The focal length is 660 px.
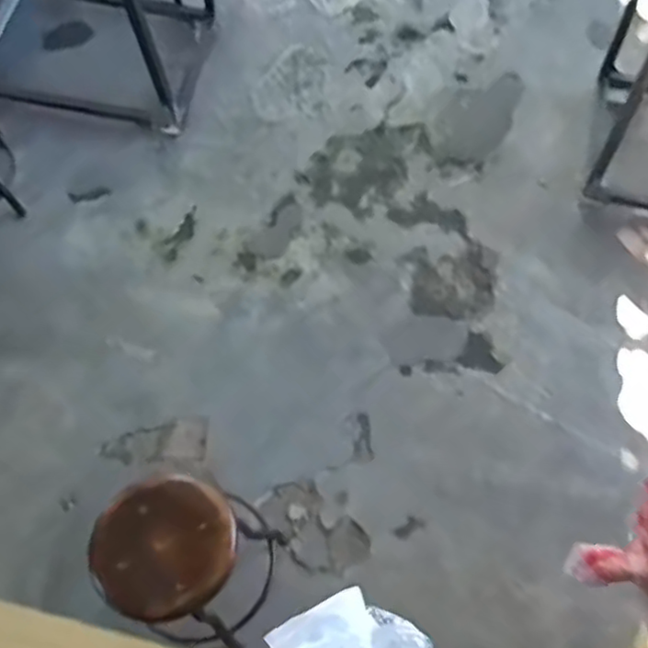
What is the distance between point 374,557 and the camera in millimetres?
1419

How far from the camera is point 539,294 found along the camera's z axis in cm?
164.4

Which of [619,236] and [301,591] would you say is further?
[619,236]

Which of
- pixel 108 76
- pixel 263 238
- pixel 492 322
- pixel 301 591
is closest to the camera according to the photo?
pixel 301 591

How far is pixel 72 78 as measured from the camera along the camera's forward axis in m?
2.03

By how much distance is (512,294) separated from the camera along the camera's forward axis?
5.398 feet

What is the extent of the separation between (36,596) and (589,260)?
1.52 meters

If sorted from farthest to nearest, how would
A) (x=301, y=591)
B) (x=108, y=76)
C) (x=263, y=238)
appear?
(x=108, y=76)
(x=263, y=238)
(x=301, y=591)

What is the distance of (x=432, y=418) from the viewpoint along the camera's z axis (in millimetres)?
1562

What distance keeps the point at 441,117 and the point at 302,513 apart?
3.849ft

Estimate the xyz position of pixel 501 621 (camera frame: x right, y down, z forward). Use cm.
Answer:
(37.9, 63.6, 133.6)

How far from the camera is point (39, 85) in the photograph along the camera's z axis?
205.6 cm

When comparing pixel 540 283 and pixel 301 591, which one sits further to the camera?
pixel 540 283

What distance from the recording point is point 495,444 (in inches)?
60.03

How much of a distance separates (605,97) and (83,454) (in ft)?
5.55

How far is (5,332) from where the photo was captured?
1.68 m

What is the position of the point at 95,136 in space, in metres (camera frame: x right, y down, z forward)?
(-0.632, -0.512, 1.936)

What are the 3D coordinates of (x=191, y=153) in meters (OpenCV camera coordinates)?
(-0.364, -0.465, 1.919)

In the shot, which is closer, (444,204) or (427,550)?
(427,550)

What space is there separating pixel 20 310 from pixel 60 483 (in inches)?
18.29

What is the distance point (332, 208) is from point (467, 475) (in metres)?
0.79

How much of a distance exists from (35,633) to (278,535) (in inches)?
23.33

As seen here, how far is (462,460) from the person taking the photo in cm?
151.6
